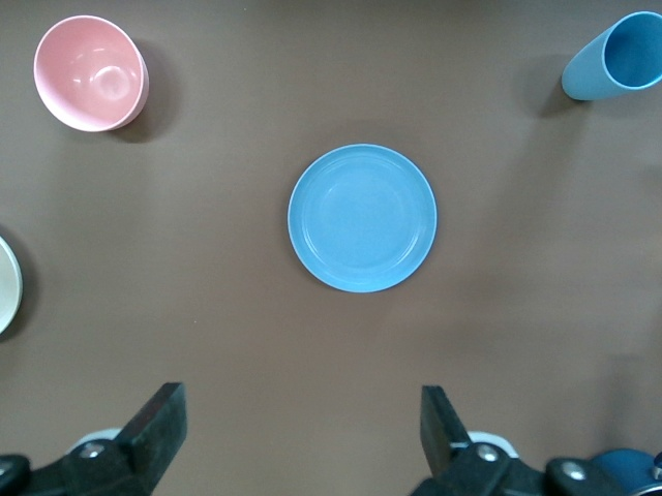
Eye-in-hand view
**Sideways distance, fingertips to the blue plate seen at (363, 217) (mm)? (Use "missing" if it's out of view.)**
56 millimetres right

